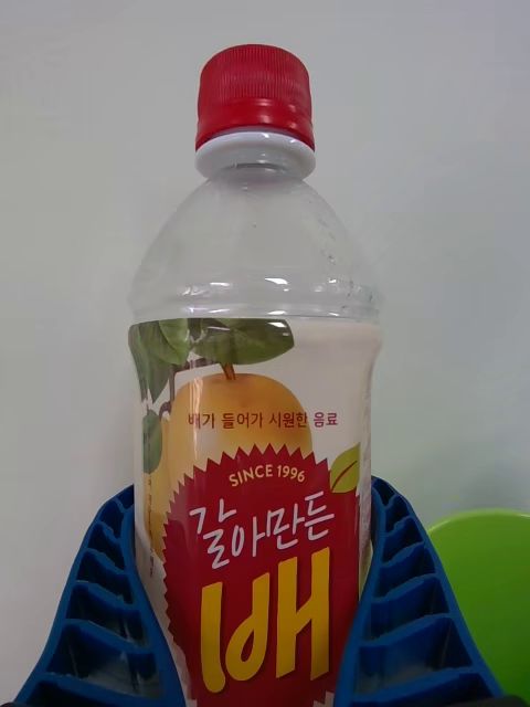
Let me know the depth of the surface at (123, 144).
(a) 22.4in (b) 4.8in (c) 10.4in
c
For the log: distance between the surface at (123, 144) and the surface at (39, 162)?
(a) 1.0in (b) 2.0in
b
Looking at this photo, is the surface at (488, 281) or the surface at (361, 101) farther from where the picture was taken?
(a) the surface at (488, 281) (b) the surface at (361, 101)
a
